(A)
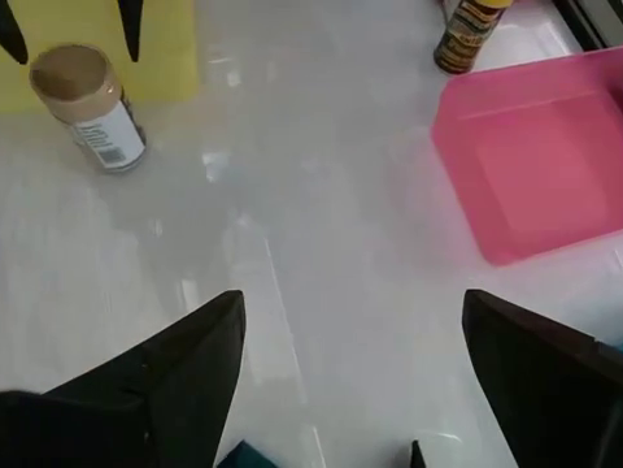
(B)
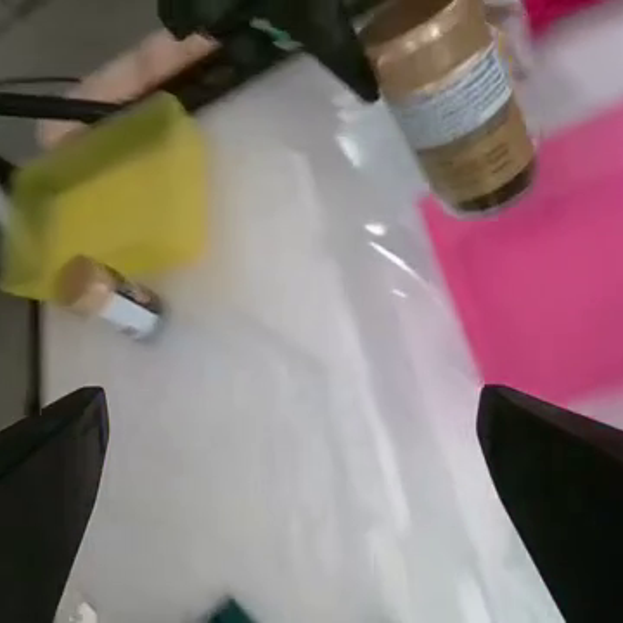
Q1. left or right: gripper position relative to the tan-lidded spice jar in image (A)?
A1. right

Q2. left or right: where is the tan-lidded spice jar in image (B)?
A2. right

